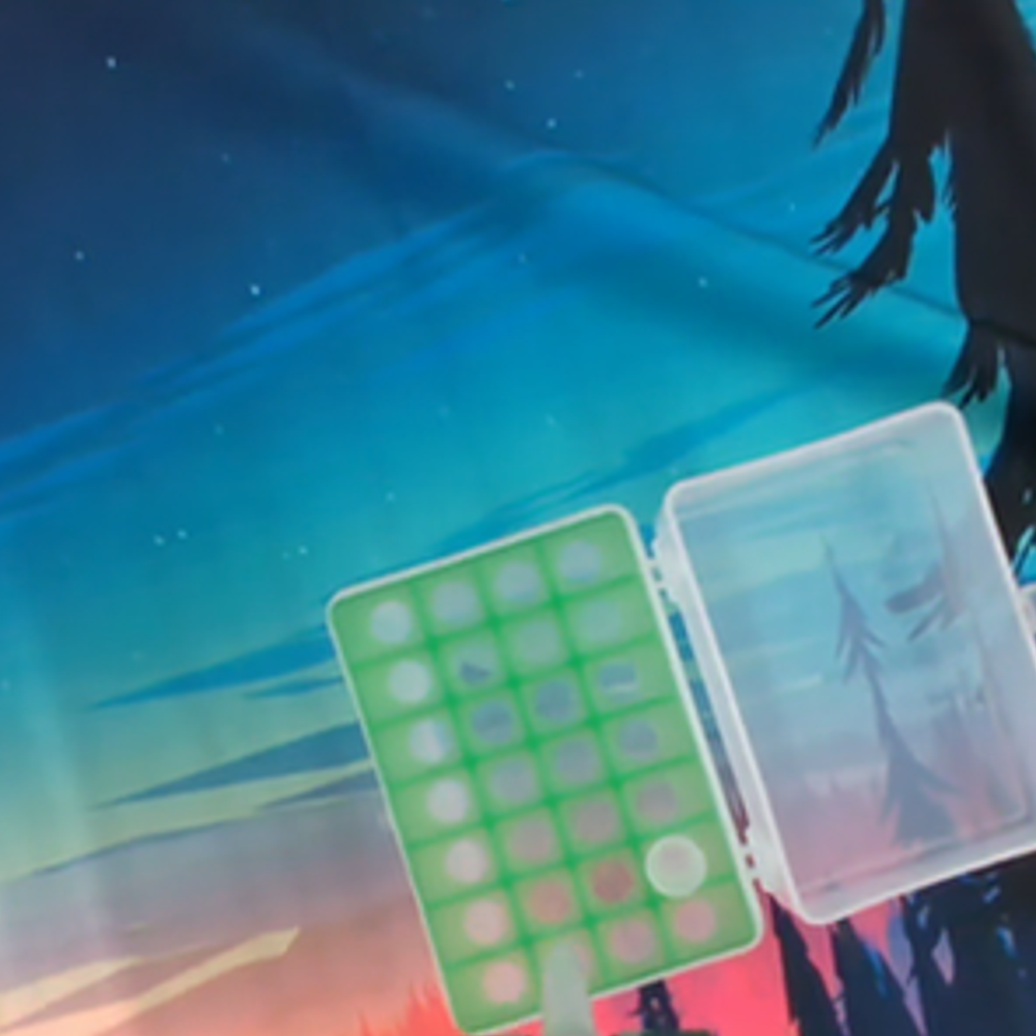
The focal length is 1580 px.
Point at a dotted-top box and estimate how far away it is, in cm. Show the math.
Pixel: (509, 652)
Edge pixels: (476, 553), (613, 987)
Span in pixels = √((613 − 476)² + (987 − 553)²) = 455 px
Physical span ≈ 12.1 cm
Distance = focal length × physical span ÷ span in pixels = 1580 × 12.1 ÷ 455 = 42.0 cm
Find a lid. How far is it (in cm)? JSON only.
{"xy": [834, 568], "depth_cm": 55.3}
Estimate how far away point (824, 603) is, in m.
0.553
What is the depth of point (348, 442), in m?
0.560
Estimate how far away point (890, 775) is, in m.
0.550
